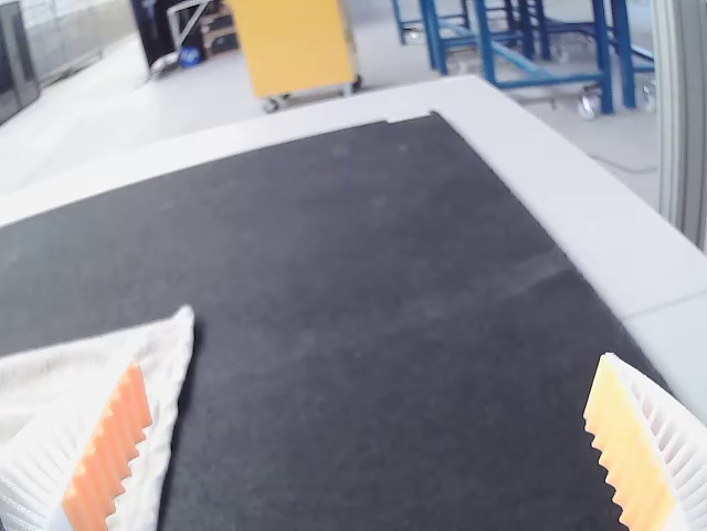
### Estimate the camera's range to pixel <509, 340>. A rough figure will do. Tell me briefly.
Around 41 cm.

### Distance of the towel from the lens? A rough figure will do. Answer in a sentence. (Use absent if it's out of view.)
It's roughly 47 cm from the lens.

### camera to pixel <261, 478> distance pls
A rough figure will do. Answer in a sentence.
It's roughly 34 cm from the lens.

